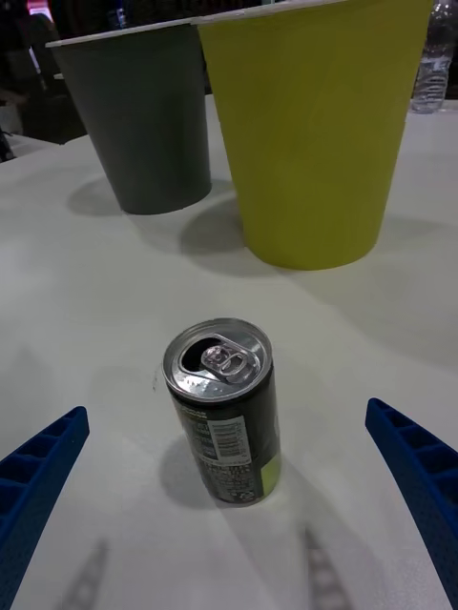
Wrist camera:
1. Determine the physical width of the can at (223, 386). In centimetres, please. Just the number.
4.9
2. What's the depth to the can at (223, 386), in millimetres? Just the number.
165
